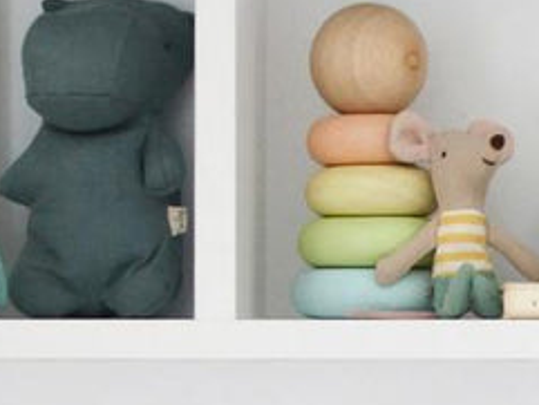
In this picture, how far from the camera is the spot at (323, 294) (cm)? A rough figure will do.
121 centimeters
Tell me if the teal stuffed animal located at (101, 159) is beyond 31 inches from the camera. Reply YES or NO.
YES
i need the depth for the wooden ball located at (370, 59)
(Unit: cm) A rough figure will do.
122 centimeters
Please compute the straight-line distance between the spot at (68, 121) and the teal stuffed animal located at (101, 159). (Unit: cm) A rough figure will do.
2 centimeters
